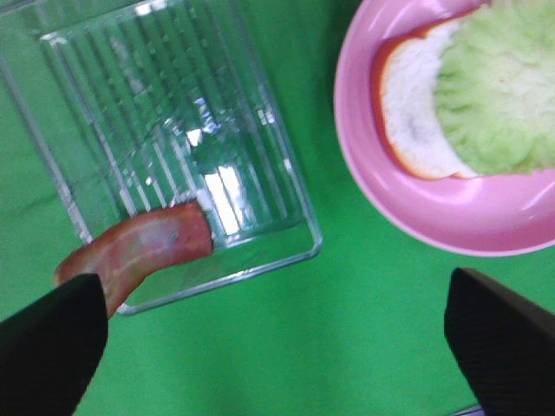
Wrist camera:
(1) how far forward along the approach axis is the pink plate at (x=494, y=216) relative to the finger tips
[A] 28.6 cm [B] 48.2 cm [C] 81.2 cm [D] 17.0 cm
Solution: D
(2) You're trying to reach the pink plate. Move left or right?
[A] left [B] right
Solution: B
